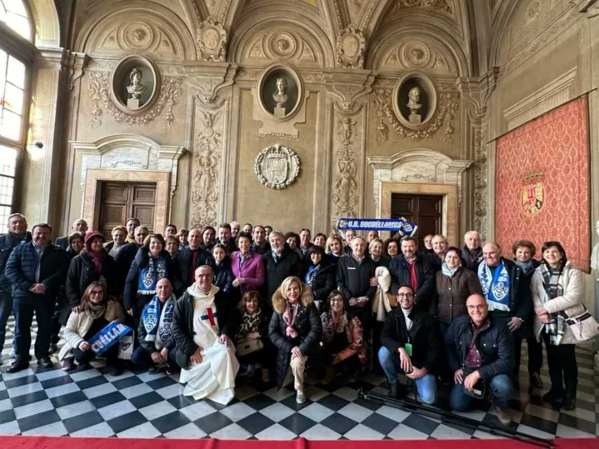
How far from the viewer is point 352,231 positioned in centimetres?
530

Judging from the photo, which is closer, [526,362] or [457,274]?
[457,274]

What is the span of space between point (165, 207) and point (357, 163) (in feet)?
16.3

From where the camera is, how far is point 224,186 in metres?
7.94

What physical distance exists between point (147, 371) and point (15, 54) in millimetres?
8099

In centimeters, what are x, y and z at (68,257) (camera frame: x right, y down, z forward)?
(-293, 42, 399)

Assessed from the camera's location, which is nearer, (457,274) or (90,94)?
(457,274)

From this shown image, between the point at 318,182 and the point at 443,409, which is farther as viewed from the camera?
the point at 318,182

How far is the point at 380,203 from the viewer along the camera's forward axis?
7.88 m

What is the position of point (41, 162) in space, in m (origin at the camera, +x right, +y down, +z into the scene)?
(-6.15, -1.48, 7.51)

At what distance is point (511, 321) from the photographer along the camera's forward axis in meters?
3.09

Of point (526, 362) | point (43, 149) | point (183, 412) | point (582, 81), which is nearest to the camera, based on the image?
point (183, 412)

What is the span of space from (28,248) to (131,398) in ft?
7.18

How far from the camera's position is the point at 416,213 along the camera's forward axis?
816 cm

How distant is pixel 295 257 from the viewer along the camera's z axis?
13.4 feet

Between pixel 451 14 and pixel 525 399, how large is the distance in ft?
30.0

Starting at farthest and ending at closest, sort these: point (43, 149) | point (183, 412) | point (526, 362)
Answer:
point (43, 149), point (526, 362), point (183, 412)

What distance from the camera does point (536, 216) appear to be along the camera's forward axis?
621 cm

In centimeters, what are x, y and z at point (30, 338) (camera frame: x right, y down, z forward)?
(-316, 134, 370)

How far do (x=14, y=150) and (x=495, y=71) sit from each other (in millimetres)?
11765

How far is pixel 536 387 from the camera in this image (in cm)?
344

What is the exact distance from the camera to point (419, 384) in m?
3.01

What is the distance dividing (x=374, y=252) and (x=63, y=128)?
8355mm
